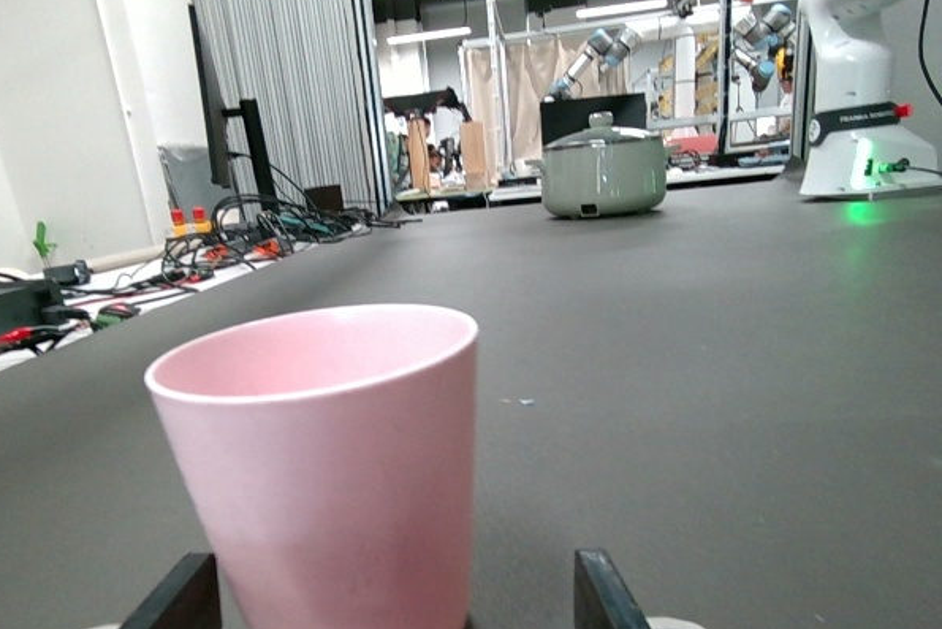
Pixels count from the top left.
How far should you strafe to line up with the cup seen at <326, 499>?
It comes to 1.1 cm left.
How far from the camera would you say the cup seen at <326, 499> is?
About 11.5 cm.
